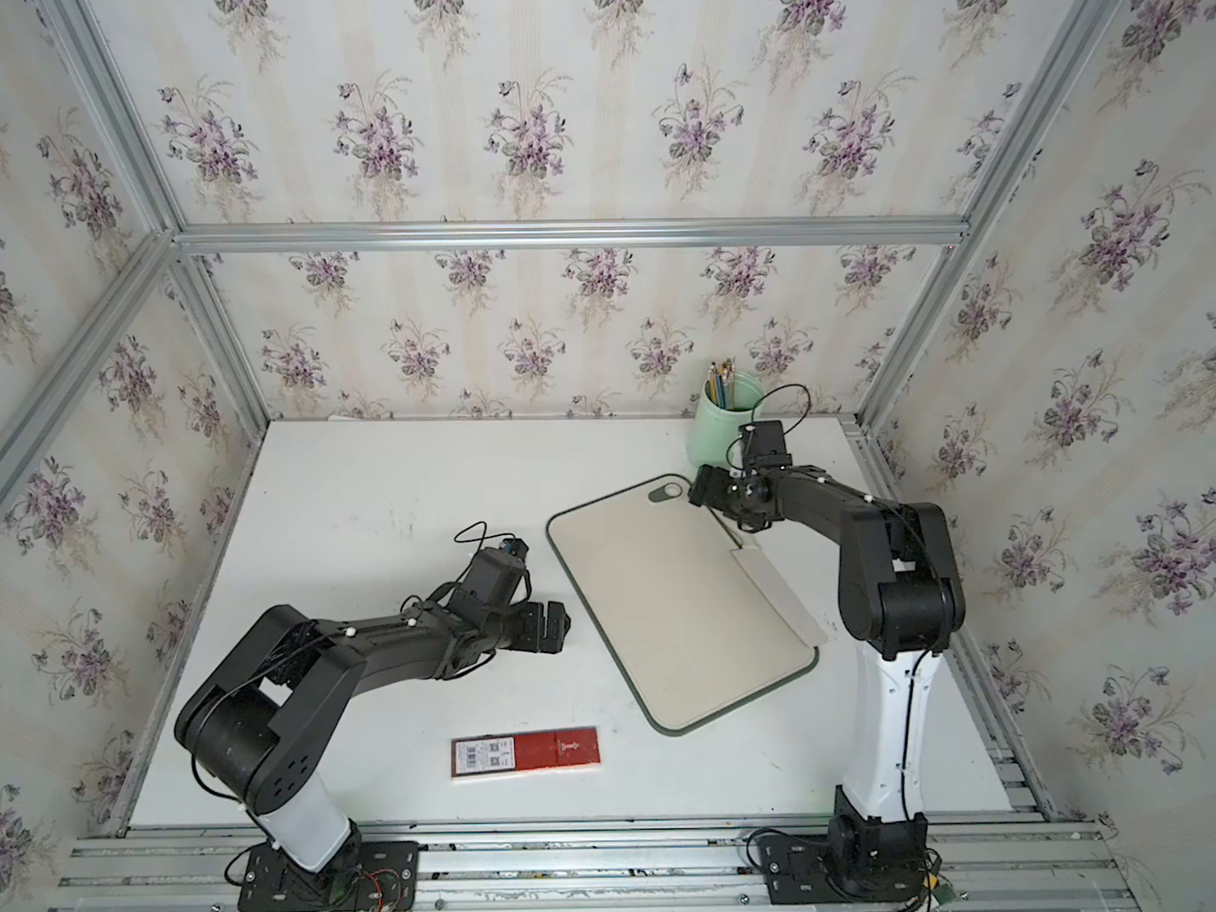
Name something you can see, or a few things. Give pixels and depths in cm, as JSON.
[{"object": "red flat box", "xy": [509, 752], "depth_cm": 82.3}, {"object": "utensils in cup", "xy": [721, 377], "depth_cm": 104.9}, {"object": "aluminium mounting rail frame", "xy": [580, 872], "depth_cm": 76.3}]
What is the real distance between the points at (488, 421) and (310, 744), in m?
0.854
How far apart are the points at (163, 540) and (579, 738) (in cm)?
68.2
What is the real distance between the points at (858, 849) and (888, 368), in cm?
84.2
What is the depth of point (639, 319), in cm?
112.9
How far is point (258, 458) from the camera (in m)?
1.170
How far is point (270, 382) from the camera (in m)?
1.205
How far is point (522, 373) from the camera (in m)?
1.199
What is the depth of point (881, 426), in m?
1.250
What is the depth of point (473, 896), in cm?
73.4
